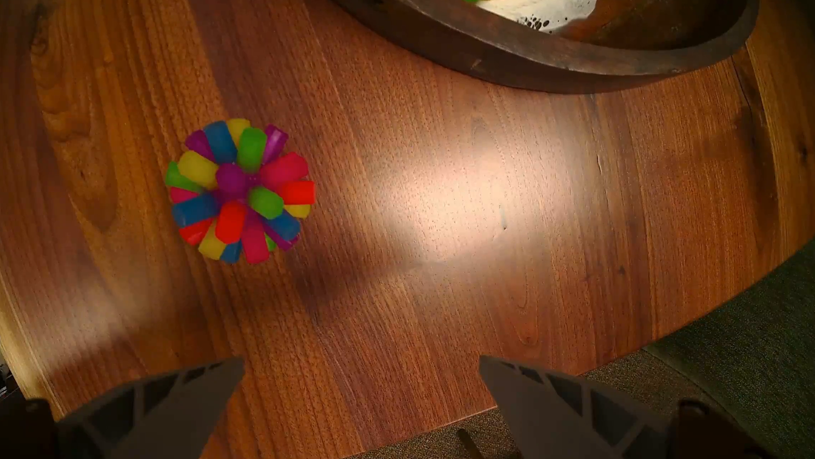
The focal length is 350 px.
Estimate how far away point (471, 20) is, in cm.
15.0
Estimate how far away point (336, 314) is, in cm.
23.0
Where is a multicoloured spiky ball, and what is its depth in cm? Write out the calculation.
Location: (239, 194)
Opposite edges: (216, 122), (265, 260)
Size in the image = √((265 - 216)² + (260 - 122)²) = 146 px
Real size ≈ 6.8 cm
Depth = focal length · real size / size in the image = 350 · 6.8 / 146 = 16.3 cm
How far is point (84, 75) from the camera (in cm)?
19.2
